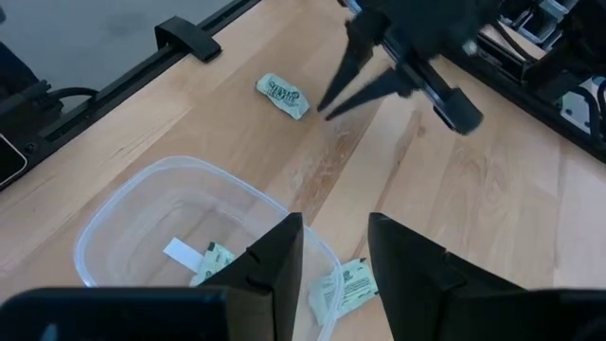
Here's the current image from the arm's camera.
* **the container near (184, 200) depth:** 223 millimetres.
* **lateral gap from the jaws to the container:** Left: 99 millimetres.
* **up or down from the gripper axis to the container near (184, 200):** Down.
